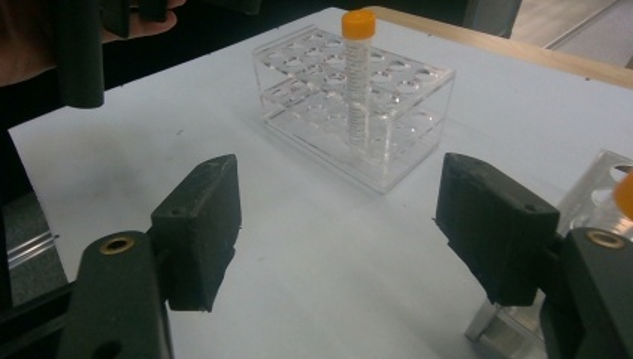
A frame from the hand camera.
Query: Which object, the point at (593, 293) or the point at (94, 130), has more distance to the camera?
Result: The point at (94, 130).
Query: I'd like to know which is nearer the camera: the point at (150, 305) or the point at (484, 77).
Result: The point at (150, 305).
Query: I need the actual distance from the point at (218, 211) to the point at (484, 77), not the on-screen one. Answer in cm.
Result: 38.3 centimeters.
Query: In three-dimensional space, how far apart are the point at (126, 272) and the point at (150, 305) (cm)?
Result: 1.1 centimeters.
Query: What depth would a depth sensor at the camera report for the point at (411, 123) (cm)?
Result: 26.7 centimeters.
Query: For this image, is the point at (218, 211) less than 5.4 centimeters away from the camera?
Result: No.
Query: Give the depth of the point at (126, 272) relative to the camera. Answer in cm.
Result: 6.0 centimeters.
